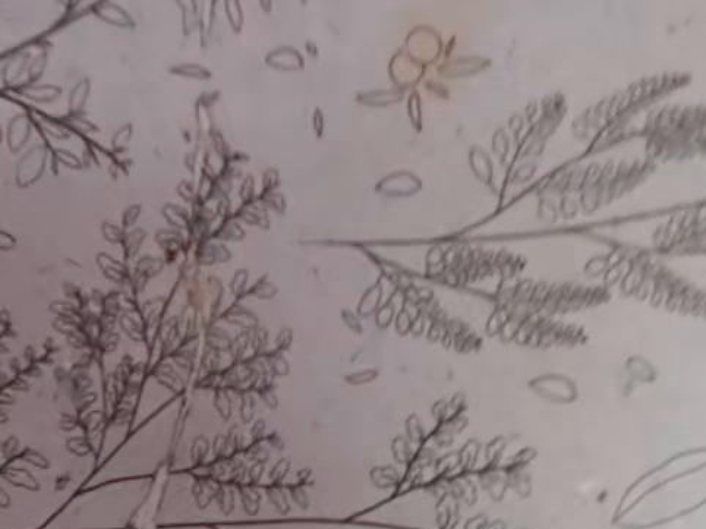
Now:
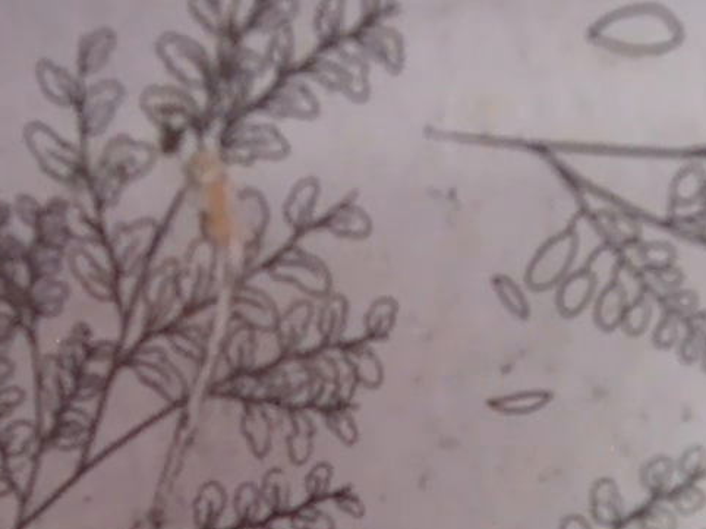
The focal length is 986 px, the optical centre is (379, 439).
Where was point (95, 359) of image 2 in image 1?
[135, 373]
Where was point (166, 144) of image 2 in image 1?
[168, 258]
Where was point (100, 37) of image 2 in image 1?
[133, 208]
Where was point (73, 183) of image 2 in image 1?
[121, 282]
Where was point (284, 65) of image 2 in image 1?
[226, 214]
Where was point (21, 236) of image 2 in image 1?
[94, 311]
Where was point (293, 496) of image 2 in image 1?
[245, 440]
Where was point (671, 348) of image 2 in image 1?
[437, 340]
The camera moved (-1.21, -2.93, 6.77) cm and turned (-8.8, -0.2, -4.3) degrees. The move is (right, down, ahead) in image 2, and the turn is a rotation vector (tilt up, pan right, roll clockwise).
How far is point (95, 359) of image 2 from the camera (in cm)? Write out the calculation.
Same point in image 1: (135, 373)
Lens distortion: small
Without the rotation = (135, 373) rotated by (8.8, 0.2, 4.3) degrees = (144, 200)
Parallax in y = 200 - 359 = -159 px
Pixels from centre = 200 - 439 = -239 px
Depth = (focal length · move down - pixels from centre · move ahead) / parallax = (986 · (-2.93) - (-239) · 6.77) / (-159) = (-2888.98 - (-1618.03)) / (-159) = -1270.95 / (-159) = 8.0 cm
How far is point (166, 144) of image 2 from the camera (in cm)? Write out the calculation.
Same point in image 1: (168, 258)
Lens distortion: small, but non-square pixels can throw off triangulation
Depth by eye ≈ 7.7 cm
